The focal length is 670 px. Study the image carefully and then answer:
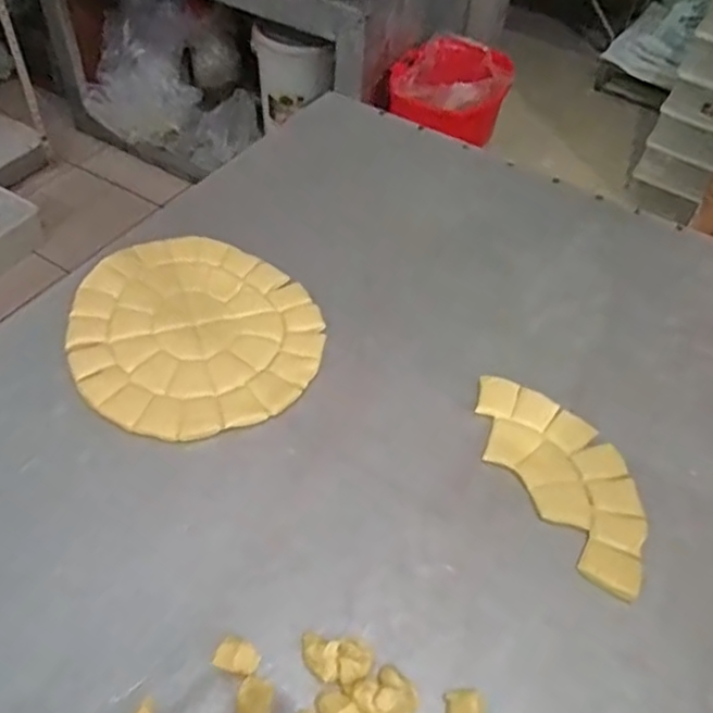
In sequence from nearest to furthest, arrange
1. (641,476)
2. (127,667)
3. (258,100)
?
(127,667) < (641,476) < (258,100)

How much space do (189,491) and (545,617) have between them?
13.83 inches

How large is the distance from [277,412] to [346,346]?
11.8 centimetres

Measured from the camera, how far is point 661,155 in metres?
2.404

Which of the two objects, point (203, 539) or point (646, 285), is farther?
point (646, 285)

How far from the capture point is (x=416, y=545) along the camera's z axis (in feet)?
2.063

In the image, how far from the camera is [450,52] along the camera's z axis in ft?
6.617

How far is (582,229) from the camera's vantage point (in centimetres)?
96.5

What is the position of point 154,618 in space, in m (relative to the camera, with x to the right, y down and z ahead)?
(-0.172, 0.224, 0.575)

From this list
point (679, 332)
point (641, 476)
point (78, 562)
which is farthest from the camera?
point (679, 332)

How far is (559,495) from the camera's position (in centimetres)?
66.9

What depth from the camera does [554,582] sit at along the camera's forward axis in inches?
24.54

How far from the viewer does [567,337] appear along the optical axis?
82.3cm

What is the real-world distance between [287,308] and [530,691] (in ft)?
1.582

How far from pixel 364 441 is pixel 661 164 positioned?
217.5 centimetres

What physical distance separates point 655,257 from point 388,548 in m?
0.585

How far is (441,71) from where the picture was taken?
1988mm

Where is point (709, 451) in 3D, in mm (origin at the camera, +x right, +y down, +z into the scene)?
(383, 103, 732)

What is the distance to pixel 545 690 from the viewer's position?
567 mm

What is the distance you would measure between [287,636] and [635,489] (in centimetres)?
36.9

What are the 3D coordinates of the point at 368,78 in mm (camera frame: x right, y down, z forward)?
(35, -787, 1911)

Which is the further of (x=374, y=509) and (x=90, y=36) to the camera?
(x=90, y=36)

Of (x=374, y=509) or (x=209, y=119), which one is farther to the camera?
(x=209, y=119)
